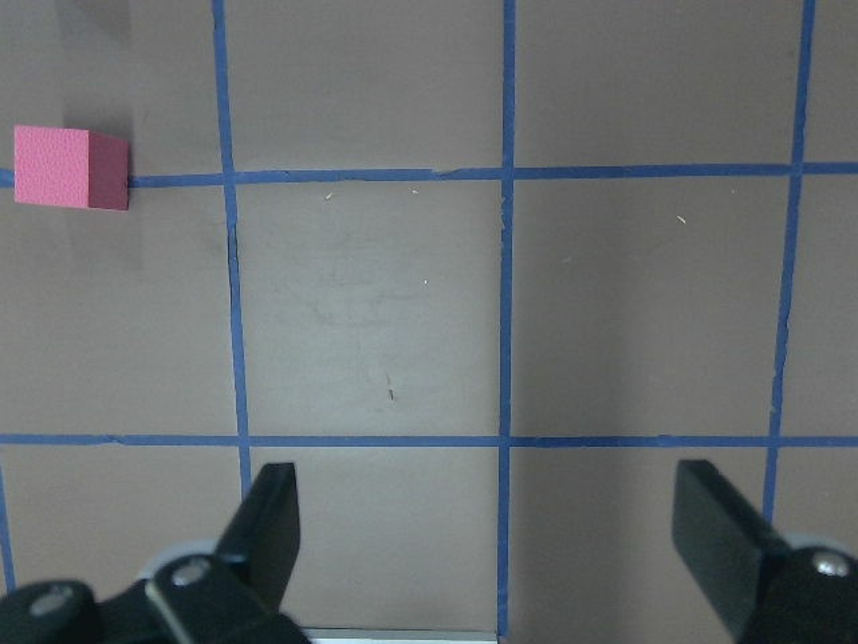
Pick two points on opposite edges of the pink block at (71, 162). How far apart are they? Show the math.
True size ≈ 6.0 cm
Opposite edges: (69, 206), (73, 129)
Size in pixels = √((73 − 69)² + (206 − 129)²) = 77 px
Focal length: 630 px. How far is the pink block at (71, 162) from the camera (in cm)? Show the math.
Depth = focal length × true size / size in pixels = 630 × 6.0 / 77 = 49.1 cm
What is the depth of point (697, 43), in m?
0.510
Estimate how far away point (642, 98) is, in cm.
51.9
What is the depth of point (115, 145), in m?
0.522
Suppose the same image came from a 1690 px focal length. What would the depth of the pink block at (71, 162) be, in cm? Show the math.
Depth = focal length × true size / size in pixels = 1690 × 6.0 / 77 = 131.7 cm
